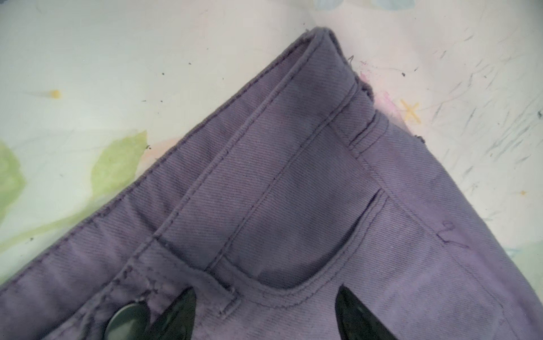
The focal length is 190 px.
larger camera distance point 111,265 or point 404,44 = point 404,44
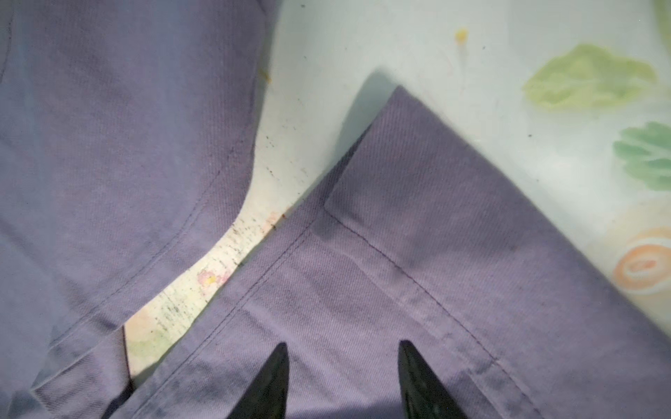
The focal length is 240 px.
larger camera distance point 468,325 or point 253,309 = point 253,309
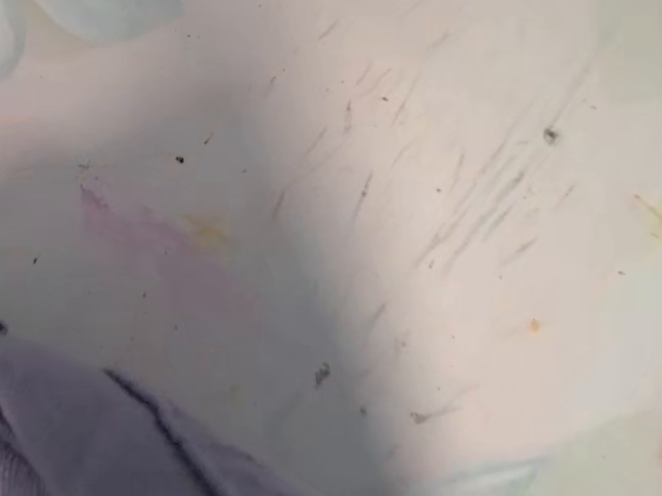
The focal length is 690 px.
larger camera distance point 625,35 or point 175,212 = point 625,35
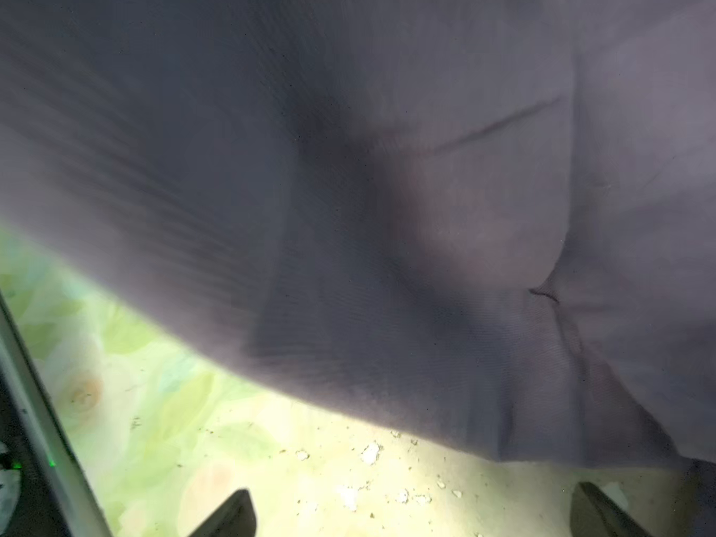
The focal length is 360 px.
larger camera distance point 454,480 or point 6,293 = point 6,293
